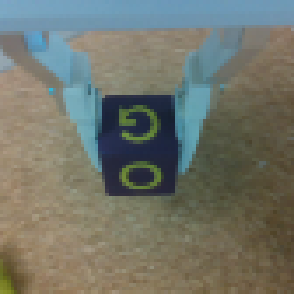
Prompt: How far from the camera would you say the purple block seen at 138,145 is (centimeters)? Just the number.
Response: 16.9

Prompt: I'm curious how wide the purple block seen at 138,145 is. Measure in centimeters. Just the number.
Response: 3.5

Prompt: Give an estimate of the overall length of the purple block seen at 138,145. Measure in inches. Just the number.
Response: 2.1

